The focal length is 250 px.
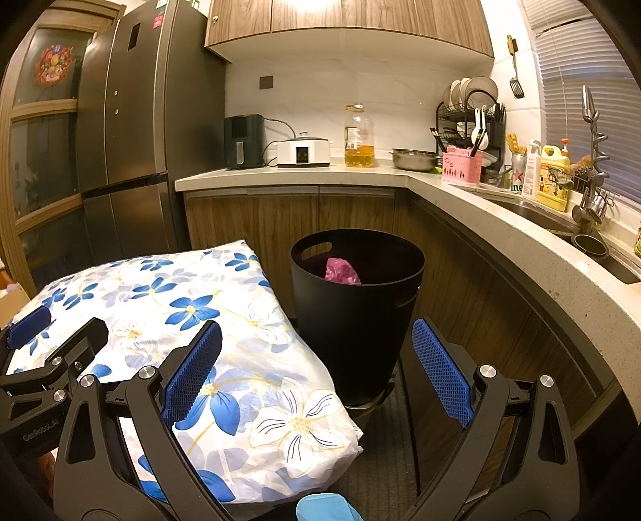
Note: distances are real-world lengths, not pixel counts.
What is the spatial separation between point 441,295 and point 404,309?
0.313 m

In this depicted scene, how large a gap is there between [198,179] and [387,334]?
937 millimetres

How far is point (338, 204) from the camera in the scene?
36.62 inches

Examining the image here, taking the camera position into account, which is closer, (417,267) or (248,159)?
(417,267)

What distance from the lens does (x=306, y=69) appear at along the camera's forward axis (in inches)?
45.52

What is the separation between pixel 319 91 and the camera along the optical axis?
47.63 inches

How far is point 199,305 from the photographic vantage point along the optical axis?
1.207 feet

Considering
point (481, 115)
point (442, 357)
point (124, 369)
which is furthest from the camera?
point (481, 115)

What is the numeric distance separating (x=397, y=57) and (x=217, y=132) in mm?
1197

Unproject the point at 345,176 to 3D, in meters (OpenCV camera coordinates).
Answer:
(0.104, -0.291, 0.868)

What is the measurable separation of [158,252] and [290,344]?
93.8 cm

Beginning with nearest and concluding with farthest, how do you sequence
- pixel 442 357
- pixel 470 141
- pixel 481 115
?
pixel 442 357
pixel 481 115
pixel 470 141

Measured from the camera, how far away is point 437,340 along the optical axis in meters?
0.091

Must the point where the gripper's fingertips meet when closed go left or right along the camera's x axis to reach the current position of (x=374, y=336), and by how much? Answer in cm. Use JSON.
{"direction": "right", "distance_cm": 8.3}

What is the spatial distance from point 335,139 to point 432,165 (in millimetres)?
573

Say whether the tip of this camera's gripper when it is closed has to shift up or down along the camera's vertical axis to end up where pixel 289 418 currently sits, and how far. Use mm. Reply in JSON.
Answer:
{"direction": "down", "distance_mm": 125}

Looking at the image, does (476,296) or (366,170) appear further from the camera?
(366,170)

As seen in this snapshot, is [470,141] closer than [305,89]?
Yes

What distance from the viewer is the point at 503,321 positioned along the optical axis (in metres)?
0.298

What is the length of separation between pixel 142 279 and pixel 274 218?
611mm

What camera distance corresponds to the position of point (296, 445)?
177mm

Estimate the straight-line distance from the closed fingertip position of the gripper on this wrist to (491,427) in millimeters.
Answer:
101

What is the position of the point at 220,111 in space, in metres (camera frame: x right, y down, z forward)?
(-0.593, -0.882, 1.226)

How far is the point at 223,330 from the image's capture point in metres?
0.314

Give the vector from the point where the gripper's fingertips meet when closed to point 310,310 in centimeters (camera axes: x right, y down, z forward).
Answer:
(-1.1, 4.5, 22.3)

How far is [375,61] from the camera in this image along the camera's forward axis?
109.2cm

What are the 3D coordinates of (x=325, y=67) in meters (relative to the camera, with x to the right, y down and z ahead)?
(0.049, -1.125, 1.141)
